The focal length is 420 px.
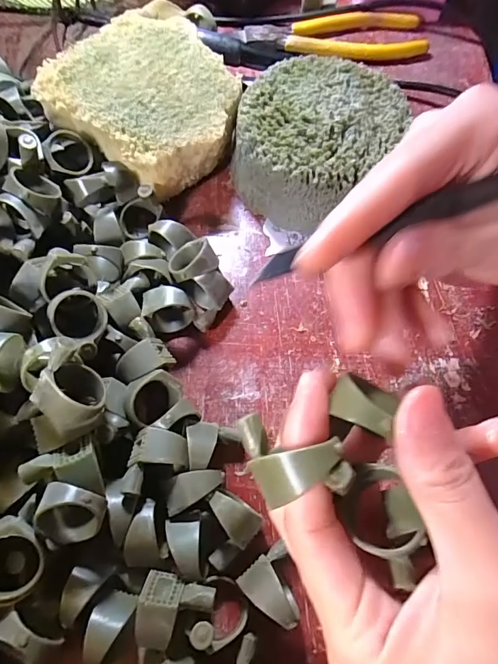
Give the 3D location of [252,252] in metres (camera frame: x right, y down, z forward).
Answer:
(0.002, -0.048, 0.257)

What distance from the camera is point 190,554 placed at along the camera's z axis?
0.170 metres

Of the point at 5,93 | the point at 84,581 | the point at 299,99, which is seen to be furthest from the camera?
the point at 5,93

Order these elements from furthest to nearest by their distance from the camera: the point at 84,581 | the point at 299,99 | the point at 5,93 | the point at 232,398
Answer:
the point at 5,93
the point at 299,99
the point at 232,398
the point at 84,581

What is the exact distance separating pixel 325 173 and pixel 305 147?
19 mm

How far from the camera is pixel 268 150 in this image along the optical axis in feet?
0.763

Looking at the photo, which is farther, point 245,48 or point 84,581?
point 245,48

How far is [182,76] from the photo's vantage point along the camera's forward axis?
10.06 inches

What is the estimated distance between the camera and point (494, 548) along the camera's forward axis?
10.0 cm

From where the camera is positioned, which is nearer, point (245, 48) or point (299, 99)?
point (299, 99)

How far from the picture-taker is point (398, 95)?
0.251 metres

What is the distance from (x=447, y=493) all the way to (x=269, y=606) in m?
0.094

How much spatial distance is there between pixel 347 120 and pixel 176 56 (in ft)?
0.374

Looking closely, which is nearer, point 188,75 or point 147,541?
point 147,541

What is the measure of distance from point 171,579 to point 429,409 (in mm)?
126

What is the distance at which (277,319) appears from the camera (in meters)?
0.238

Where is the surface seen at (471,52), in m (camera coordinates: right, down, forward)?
(0.175, -0.219, 0.331)

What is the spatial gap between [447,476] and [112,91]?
0.261m

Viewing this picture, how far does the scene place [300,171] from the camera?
0.229 meters

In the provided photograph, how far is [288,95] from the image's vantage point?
0.246 metres

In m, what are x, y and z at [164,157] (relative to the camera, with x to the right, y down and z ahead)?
(-0.046, -0.094, 0.234)

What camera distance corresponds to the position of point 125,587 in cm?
17.4

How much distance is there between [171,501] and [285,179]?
0.173 m
